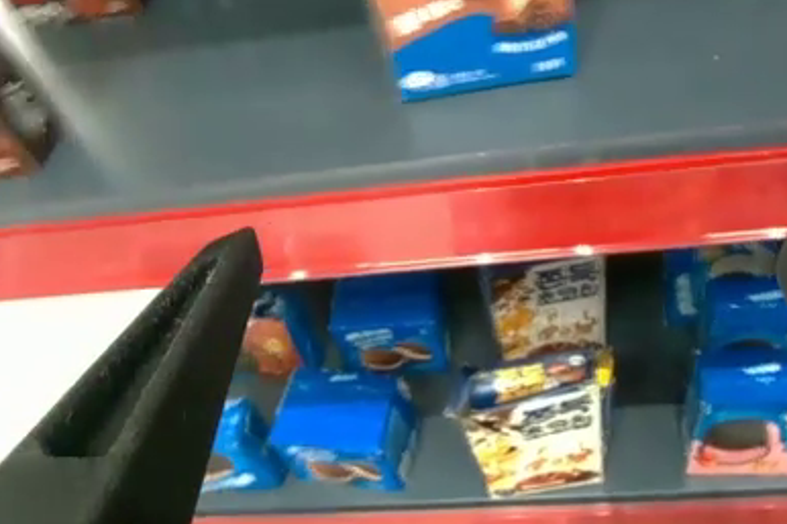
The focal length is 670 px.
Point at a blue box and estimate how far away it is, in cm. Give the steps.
Position in the image: (388, 310)
Edges: (330, 326), (442, 321)
Size in the image = sqrt((442 - 330)^2 + (326 - 321)^2) = 112 px
Actual size: about 11.4 cm
Distance = focal length * actual size / size in the image = 670 * 11.4 / 112 = 68.2 cm
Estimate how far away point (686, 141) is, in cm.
28.3
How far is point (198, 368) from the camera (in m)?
0.096
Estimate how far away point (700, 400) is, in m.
0.528
